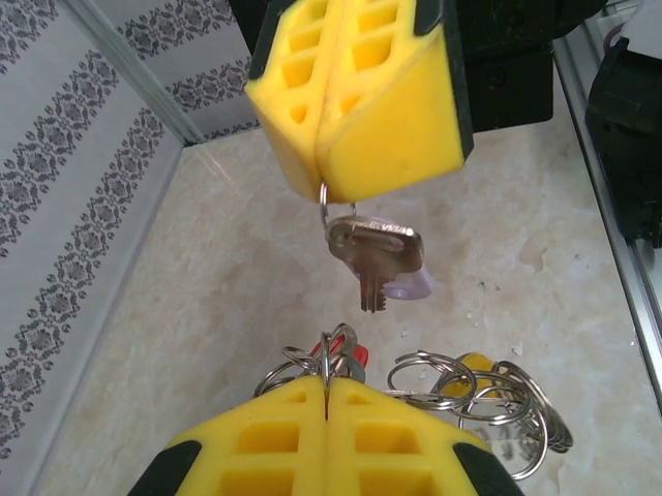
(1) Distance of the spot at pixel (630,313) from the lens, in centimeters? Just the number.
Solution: 38.0
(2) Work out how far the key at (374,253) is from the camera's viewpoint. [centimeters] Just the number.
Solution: 10.2
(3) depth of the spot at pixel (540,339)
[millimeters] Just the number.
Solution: 398
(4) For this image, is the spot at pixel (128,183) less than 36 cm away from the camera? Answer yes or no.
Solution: no
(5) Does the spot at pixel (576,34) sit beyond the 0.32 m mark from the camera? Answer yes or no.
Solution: yes
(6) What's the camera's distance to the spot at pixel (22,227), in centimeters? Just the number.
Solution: 59.9
